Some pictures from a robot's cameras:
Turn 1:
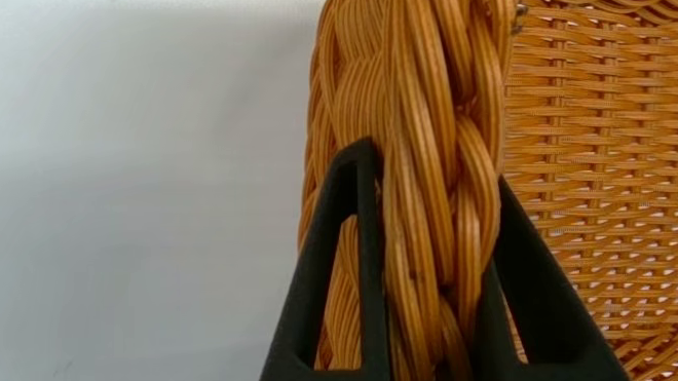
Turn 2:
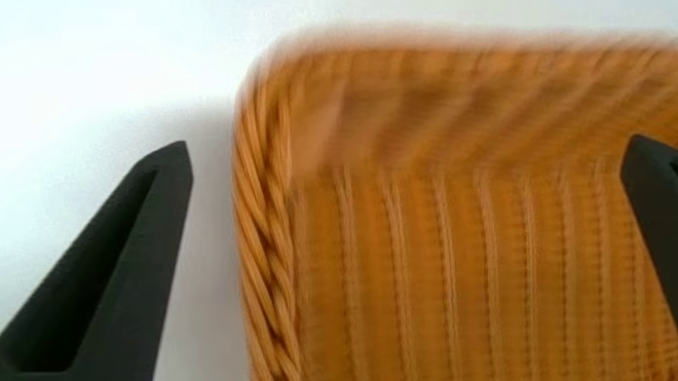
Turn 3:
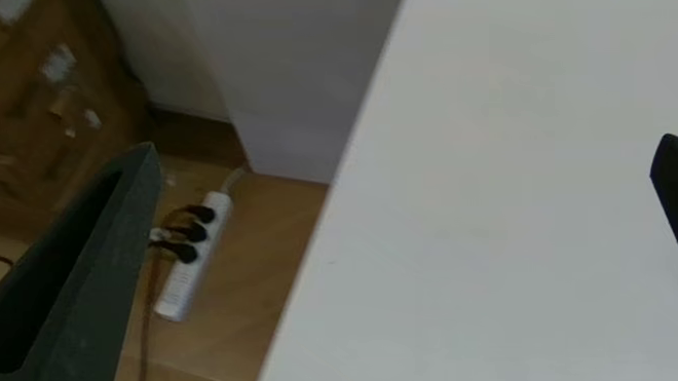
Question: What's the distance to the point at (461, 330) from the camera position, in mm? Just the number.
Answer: 350

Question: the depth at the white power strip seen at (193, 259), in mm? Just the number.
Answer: 1241

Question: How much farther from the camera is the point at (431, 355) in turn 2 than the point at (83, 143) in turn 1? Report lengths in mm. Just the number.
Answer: 38

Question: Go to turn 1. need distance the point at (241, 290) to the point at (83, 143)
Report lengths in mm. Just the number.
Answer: 88

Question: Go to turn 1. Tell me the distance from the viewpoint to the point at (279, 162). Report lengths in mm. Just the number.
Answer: 284

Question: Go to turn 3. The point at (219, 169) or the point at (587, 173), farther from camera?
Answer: point at (219, 169)

